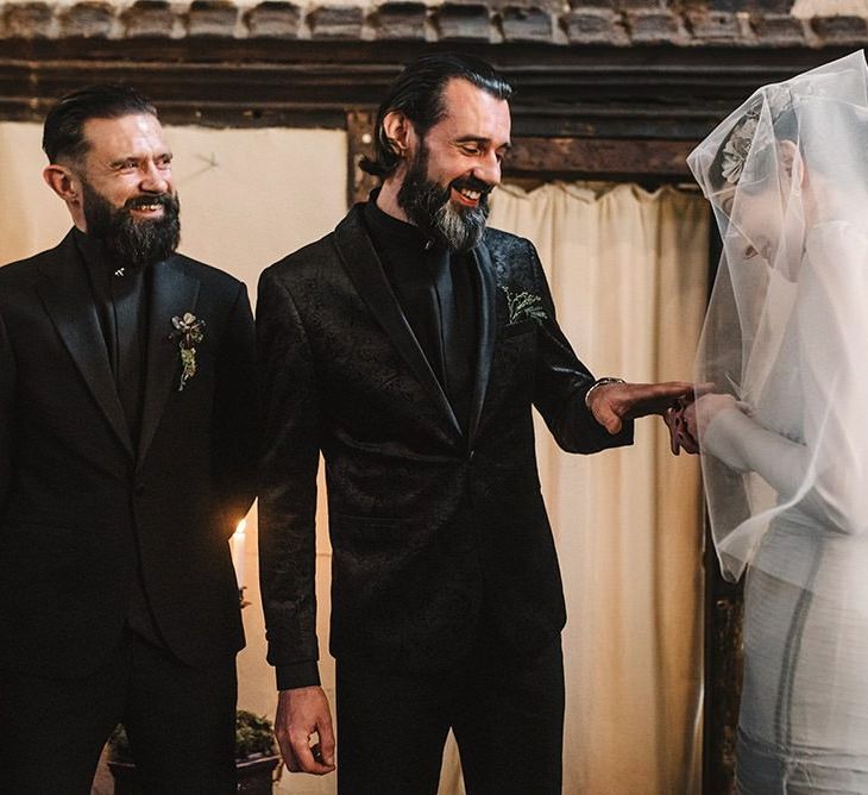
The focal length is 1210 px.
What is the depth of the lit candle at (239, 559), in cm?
343.9
